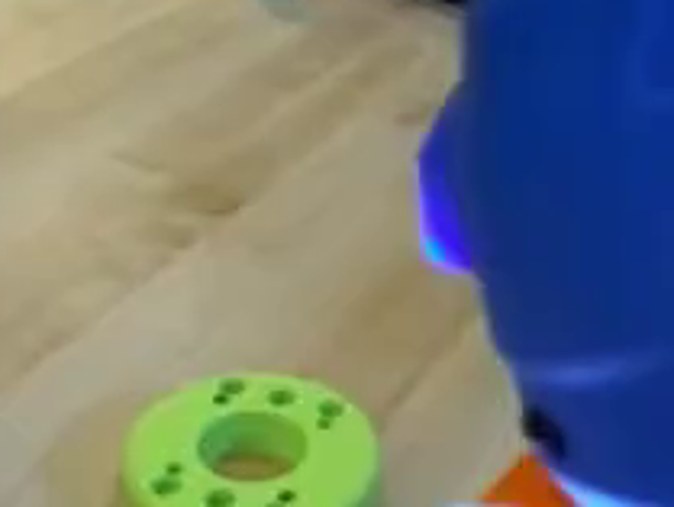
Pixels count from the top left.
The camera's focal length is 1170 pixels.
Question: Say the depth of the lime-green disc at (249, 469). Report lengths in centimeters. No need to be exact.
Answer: about 42 cm

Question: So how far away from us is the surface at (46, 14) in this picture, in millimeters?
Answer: about 794 mm

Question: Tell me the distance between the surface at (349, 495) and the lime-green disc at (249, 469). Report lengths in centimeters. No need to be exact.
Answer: about 5 cm

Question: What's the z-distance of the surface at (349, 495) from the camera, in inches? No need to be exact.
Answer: about 15 in

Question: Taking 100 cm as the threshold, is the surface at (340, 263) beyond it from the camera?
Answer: no

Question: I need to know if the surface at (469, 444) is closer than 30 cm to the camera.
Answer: no

